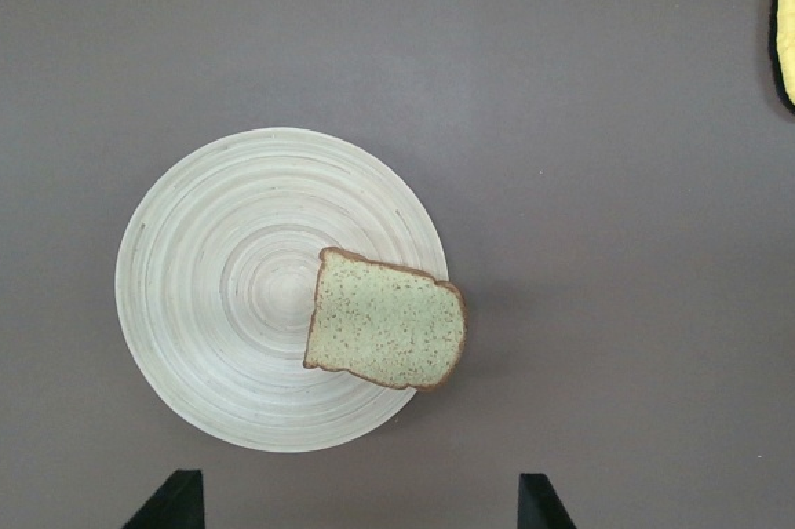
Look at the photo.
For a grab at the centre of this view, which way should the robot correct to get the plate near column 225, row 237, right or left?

Left.

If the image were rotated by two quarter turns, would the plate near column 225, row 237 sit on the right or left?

Right.

